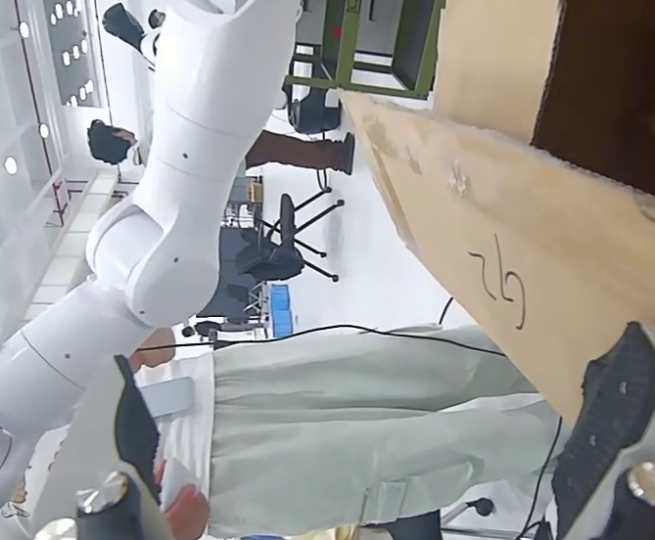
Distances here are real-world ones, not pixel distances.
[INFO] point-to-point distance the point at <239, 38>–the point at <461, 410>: 72.8 cm
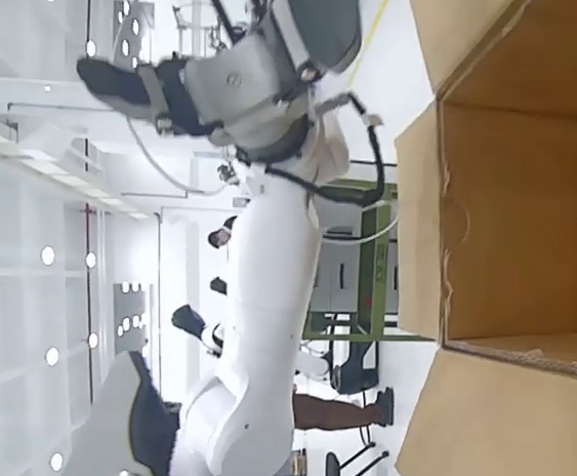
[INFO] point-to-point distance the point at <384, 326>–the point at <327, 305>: 25.5 cm
